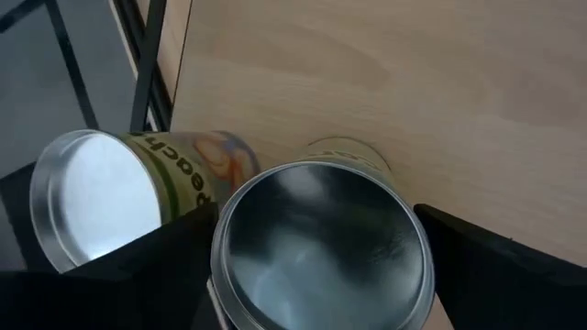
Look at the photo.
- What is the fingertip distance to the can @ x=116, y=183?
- Approx. 7.6 centimetres
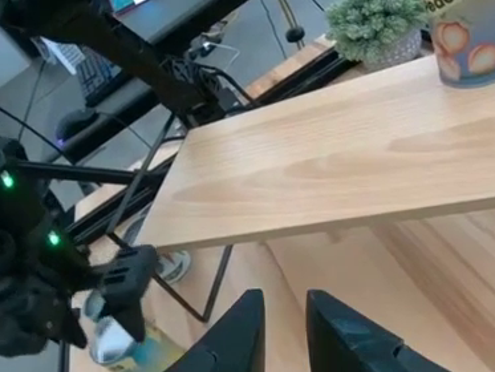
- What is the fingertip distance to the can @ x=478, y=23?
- Approx. 31.4 centimetres
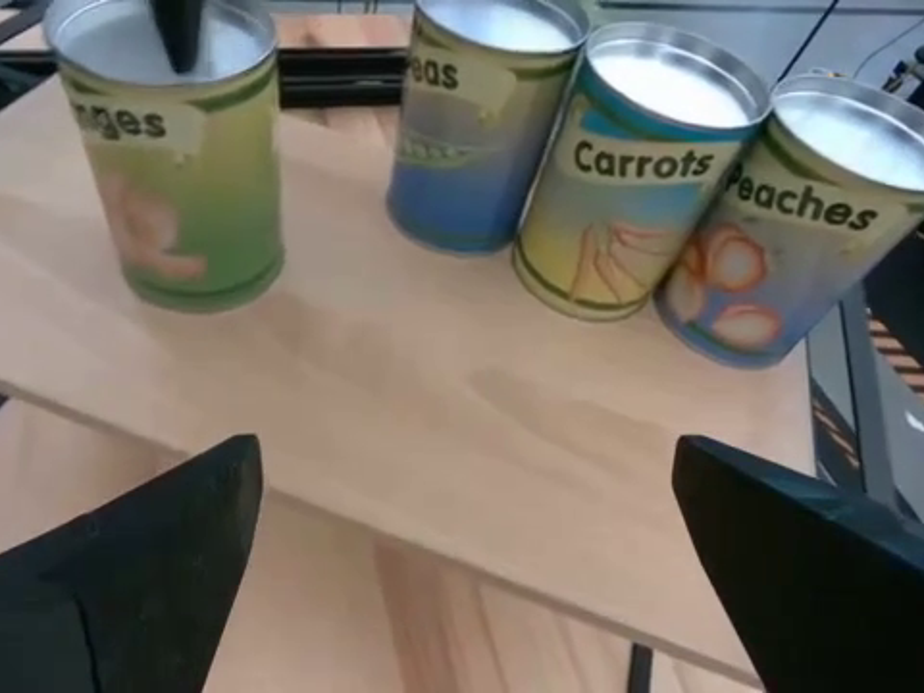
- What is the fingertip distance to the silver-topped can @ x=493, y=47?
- Approx. 15.8 centimetres
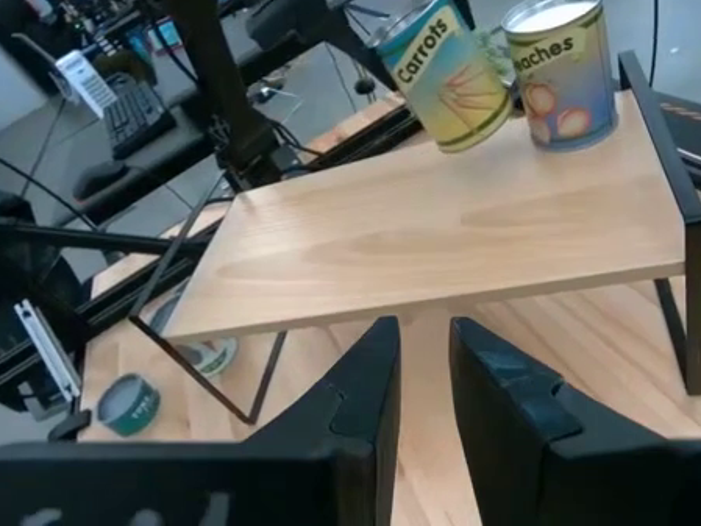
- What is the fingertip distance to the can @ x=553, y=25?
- Approx. 28.8 centimetres
